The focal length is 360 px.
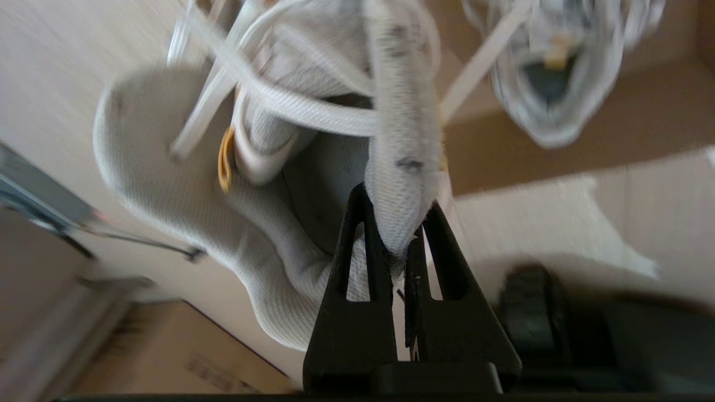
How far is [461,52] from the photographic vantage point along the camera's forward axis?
1.105 feet

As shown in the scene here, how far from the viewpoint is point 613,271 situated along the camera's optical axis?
51.7 cm

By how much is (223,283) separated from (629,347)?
31.04 inches

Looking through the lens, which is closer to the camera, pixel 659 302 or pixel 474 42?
pixel 474 42

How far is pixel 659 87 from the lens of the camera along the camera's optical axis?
0.959 feet

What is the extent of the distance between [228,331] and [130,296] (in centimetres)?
28.7

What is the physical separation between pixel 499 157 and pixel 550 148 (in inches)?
1.59

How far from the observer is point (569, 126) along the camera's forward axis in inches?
10.12

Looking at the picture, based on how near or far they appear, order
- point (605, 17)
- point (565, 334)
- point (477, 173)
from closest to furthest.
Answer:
point (605, 17)
point (477, 173)
point (565, 334)

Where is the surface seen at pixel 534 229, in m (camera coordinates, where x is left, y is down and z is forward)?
(-0.246, 0.038, 0.501)

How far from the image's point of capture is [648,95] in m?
0.293

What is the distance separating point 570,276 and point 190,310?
93.0cm

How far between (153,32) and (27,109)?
336 millimetres

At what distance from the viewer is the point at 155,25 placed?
1.349 feet

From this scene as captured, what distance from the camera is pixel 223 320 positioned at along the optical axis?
1044 mm

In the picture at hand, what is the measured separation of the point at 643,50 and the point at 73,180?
0.893 m

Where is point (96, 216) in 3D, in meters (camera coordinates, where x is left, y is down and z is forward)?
(0.569, 0.030, 0.774)

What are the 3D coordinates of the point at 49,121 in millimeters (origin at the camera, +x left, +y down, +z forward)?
(506, -132, 584)

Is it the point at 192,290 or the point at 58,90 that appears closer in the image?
the point at 58,90

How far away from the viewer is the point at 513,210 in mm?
486

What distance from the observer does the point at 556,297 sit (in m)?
0.475

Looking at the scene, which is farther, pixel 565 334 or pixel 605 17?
pixel 565 334

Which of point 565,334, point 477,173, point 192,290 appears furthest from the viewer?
point 192,290
